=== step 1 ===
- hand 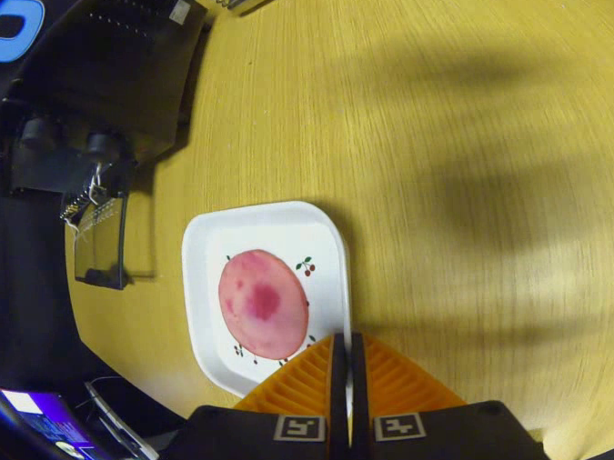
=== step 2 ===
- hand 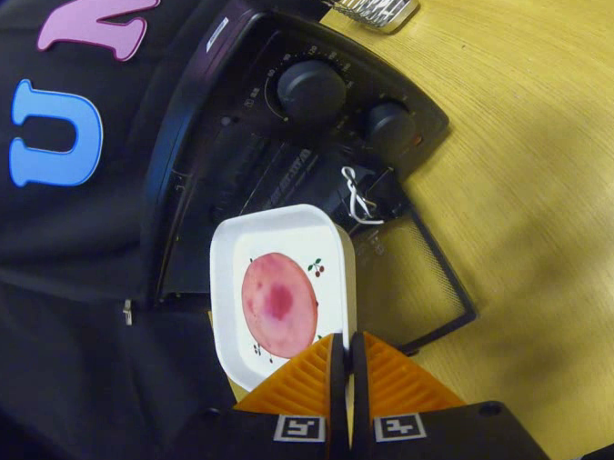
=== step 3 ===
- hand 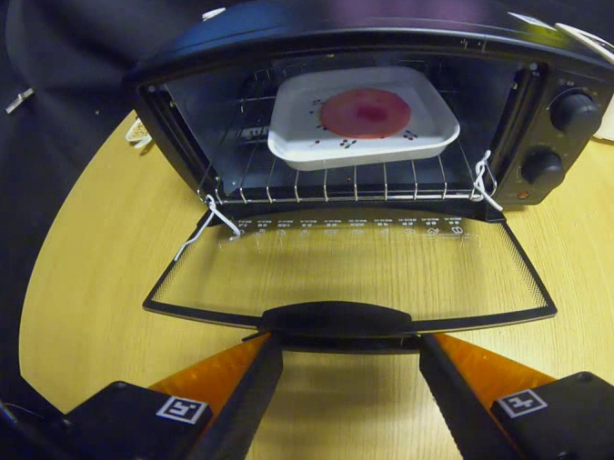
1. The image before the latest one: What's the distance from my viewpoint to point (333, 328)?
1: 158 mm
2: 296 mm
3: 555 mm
1
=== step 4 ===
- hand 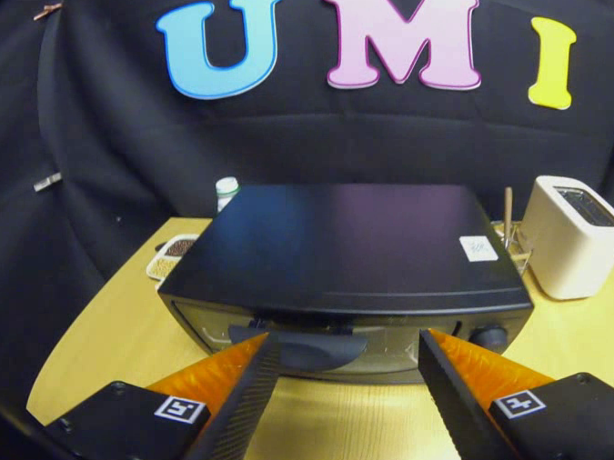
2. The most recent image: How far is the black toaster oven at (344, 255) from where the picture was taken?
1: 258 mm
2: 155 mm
1
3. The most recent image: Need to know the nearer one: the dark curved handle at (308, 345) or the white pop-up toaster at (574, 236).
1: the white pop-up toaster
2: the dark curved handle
2
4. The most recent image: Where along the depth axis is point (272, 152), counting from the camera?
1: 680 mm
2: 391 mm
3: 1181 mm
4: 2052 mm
1
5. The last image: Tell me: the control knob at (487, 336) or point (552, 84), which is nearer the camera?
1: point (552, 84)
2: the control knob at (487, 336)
2
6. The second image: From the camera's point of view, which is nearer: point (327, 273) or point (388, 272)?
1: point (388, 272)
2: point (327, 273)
2
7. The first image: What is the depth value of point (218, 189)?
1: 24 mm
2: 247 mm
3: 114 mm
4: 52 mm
2
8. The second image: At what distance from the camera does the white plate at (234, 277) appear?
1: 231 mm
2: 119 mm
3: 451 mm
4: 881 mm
1
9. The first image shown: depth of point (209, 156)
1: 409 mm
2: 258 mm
2
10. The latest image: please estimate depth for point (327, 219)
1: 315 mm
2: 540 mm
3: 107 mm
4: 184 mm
1
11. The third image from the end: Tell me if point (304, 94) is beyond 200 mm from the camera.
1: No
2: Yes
1
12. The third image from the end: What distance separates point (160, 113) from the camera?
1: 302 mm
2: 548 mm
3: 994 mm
2
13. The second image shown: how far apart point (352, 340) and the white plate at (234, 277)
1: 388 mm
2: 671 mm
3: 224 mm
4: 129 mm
4
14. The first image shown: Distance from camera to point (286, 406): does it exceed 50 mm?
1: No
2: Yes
2
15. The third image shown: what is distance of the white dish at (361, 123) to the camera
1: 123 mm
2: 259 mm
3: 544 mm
2
